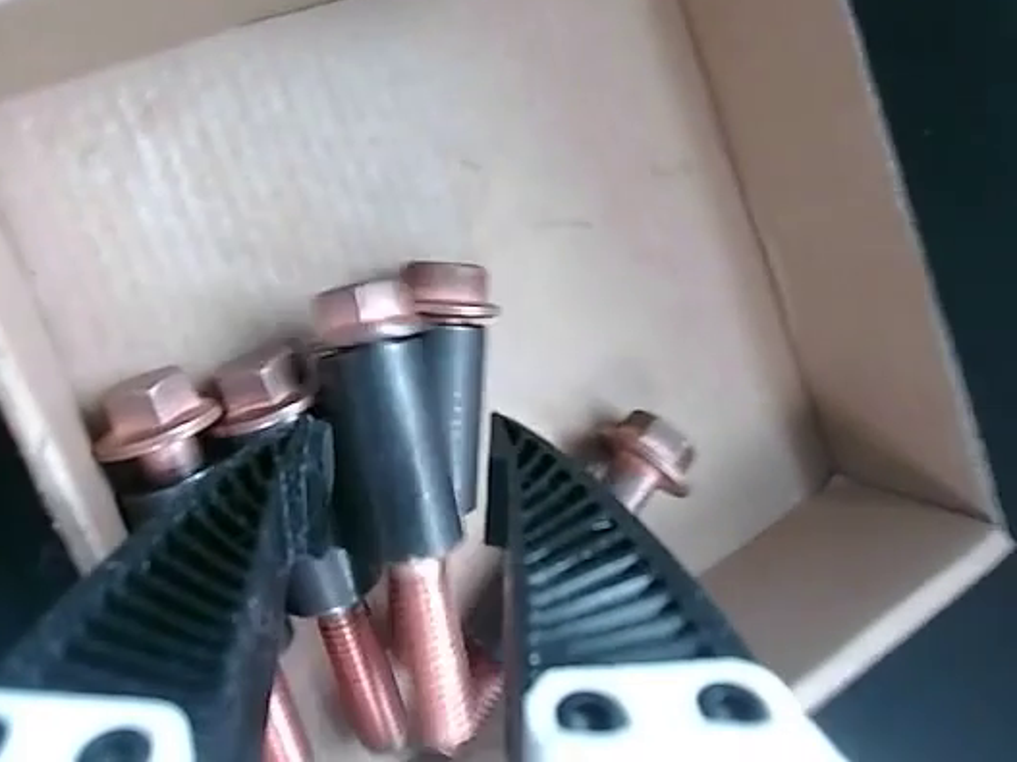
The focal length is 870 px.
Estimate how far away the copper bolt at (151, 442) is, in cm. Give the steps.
Actual span ≈ 1.9 cm
Edges: (140, 483), (172, 368)
Span in the image = √((172 - 140)² + (483 - 368)²) = 119 px
Depth = focal length × actual span / span in the image = 870 × 1.9 / 119 = 13.9 cm
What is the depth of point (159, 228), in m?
0.152
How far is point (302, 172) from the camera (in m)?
0.161
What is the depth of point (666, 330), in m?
0.190
